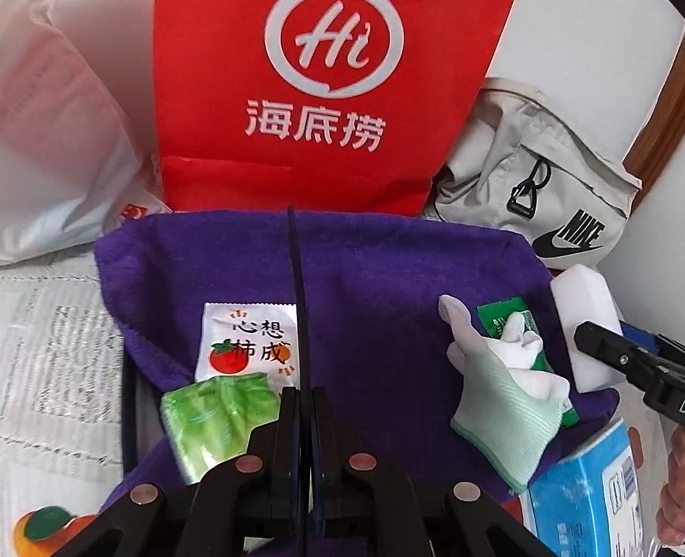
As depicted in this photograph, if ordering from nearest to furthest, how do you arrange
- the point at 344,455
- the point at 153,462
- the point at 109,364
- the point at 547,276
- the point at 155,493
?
the point at 155,493
the point at 344,455
the point at 153,462
the point at 109,364
the point at 547,276

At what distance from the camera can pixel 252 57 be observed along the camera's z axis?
0.170 meters

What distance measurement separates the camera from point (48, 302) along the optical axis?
0.164m

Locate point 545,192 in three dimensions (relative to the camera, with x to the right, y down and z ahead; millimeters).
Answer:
(207, -91, 286)

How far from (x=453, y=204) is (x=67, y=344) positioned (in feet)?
1.178

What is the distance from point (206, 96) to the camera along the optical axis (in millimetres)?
185

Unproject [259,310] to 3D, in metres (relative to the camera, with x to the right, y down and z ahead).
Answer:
(-0.053, 0.020, 0.207)

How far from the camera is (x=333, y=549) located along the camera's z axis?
0.353 feet

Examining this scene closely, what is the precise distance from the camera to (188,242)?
20.0cm

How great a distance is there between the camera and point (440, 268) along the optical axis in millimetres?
288

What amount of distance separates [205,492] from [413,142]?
0.250m

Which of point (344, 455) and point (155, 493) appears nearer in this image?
point (155, 493)

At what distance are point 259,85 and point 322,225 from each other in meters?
0.108

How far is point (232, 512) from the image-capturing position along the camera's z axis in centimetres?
5.3

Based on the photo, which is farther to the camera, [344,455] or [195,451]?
[195,451]

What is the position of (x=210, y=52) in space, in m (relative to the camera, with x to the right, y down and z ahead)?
(-0.075, -0.143, 0.161)

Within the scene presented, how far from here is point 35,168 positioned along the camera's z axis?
12.5 cm

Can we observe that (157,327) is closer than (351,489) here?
No

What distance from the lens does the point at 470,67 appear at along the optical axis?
0.193 meters

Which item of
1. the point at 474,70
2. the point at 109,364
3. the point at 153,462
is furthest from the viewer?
the point at 474,70

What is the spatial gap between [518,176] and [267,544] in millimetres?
344

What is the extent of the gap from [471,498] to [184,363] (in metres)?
0.155

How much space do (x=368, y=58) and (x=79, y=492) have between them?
304 millimetres
